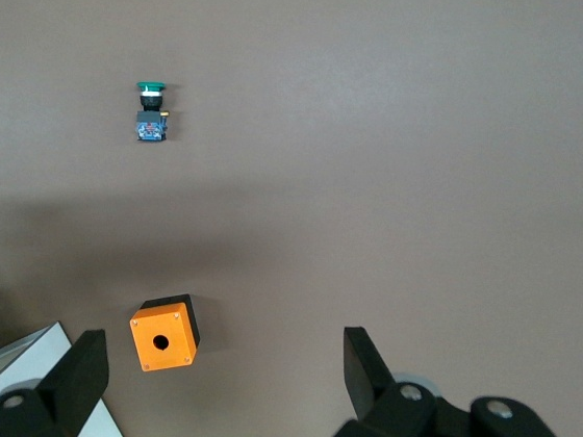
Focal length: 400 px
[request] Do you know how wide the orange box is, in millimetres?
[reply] 88
